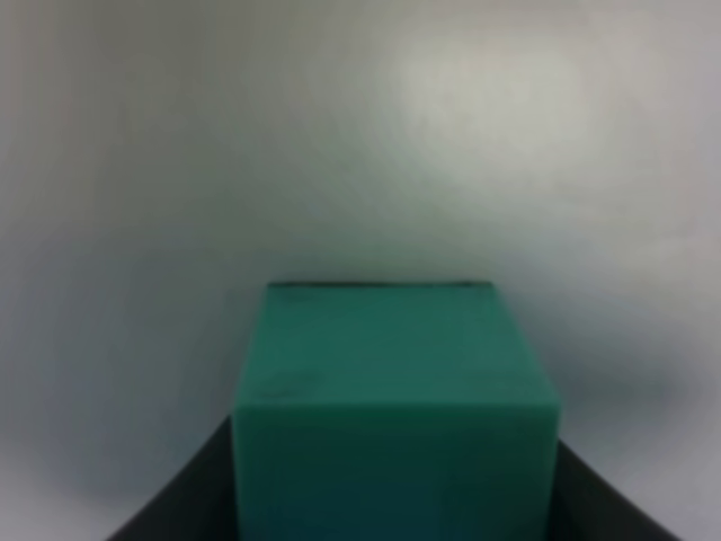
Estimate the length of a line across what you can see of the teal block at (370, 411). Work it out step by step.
Actual size: about 4.2 cm
Edge pixels: (233, 411), (558, 411)
Size in the image = 558 - 233 = 325 px
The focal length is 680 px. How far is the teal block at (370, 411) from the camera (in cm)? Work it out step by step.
Depth = focal length * actual size / size in the image = 680 * 4.2 / 325 = 8.8 cm
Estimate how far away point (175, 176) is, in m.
0.113
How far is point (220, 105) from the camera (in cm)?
10.8
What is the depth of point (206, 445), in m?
0.106
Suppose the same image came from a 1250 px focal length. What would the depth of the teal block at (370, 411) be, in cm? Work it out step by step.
Depth = focal length * actual size / size in the image = 1250 * 4.2 / 325 = 16.2 cm
